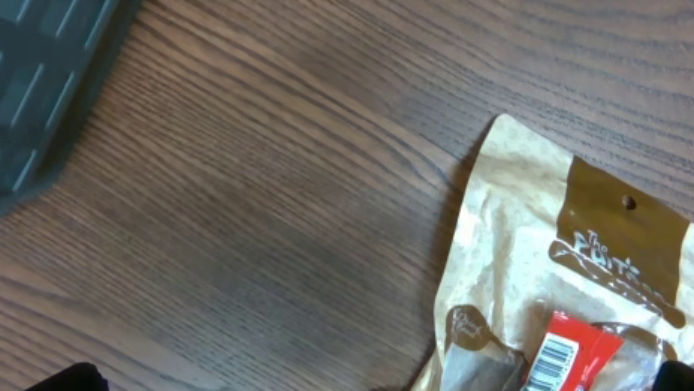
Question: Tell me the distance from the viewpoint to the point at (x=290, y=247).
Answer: 25.1 centimetres.

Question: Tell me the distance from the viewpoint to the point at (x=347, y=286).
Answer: 25.0 centimetres.

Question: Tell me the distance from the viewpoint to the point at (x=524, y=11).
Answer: 23.9 centimetres.

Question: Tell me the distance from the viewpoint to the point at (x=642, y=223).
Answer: 23.0 centimetres.

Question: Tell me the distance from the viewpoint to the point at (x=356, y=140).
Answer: 24.6 centimetres.

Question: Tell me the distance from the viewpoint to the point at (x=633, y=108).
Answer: 23.8 centimetres.

